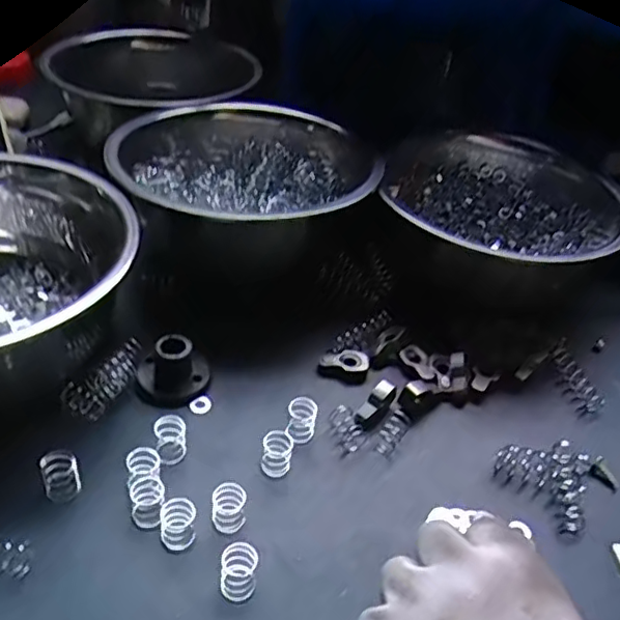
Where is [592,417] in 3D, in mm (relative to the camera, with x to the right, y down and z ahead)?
(173, 66, 385)

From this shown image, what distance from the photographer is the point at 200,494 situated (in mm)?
312

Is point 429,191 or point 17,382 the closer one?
point 17,382

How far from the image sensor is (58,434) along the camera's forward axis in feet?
1.11

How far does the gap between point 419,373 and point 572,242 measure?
0.571ft

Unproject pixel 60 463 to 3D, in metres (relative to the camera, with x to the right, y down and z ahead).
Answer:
(-0.119, 0.073, 0.300)

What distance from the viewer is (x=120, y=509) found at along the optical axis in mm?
302

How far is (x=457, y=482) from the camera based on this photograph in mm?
334

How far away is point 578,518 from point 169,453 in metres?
0.21

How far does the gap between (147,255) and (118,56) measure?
0.756 feet

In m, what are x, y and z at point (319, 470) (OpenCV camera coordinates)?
(0.005, 0.086, 0.336)

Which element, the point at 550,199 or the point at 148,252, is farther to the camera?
the point at 550,199

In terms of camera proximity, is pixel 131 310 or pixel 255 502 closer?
pixel 255 502

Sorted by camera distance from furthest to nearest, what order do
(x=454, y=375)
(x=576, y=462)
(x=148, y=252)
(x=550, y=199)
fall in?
(x=550, y=199) → (x=148, y=252) → (x=454, y=375) → (x=576, y=462)

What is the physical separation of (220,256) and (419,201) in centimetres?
16.2

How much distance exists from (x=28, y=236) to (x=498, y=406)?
30.1cm

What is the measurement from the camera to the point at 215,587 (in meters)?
0.28

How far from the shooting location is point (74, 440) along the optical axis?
1.096ft

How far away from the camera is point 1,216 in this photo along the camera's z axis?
0.36m

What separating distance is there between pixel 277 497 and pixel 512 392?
0.566 ft

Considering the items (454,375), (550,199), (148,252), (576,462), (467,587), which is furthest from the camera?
(550,199)

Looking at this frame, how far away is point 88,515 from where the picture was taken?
0.30 m

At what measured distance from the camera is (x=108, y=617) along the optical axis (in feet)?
0.87
